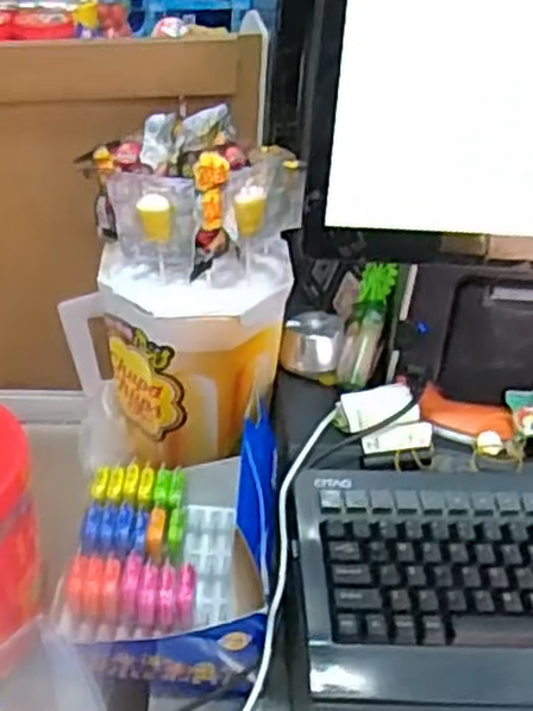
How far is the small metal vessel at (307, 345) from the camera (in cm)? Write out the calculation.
Endpoints: (312, 311), (312, 379)
True size ≈ 6.5 cm
Apparent size = 379 − 311 = 68 px
Focal length ≈ 850 px
Distance from the camera = focal length × true size ÷ apparent size = 850 × 6.5 ÷ 68 = 81.2 cm
